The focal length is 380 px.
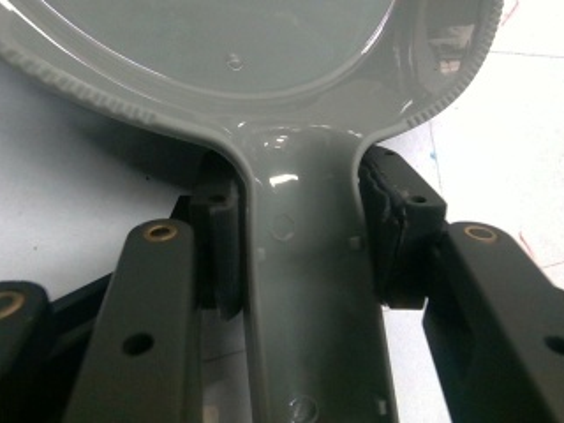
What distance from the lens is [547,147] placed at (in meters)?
0.167

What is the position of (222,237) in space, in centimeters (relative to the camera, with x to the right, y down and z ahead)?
(-1.2, 0.5, 7.9)

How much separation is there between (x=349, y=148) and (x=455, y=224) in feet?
0.107

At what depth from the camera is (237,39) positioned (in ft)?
0.357

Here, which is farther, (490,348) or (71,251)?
(71,251)

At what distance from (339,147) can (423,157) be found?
0.171 feet

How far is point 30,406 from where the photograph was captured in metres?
0.055

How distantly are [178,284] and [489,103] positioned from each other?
147 millimetres

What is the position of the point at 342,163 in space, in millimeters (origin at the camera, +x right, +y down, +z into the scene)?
(16, -12, 99)

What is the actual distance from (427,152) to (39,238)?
0.405 feet

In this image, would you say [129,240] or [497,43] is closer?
[129,240]

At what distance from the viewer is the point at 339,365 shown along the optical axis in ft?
0.262

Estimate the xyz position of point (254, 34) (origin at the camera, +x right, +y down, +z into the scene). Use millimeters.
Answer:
(-8, -52, 111)

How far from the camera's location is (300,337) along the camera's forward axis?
82 millimetres

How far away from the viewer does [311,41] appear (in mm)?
121

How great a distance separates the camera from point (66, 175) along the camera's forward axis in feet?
0.294

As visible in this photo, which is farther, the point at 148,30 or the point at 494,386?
the point at 148,30

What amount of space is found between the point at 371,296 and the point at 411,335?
0.050m

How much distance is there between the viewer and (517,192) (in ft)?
0.510

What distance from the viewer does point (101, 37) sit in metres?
0.093

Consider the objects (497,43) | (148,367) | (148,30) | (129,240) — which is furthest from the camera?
(497,43)

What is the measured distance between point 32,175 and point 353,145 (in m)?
0.078

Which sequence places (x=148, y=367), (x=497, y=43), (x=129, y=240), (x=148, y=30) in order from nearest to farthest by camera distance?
(x=148, y=367), (x=129, y=240), (x=148, y=30), (x=497, y=43)
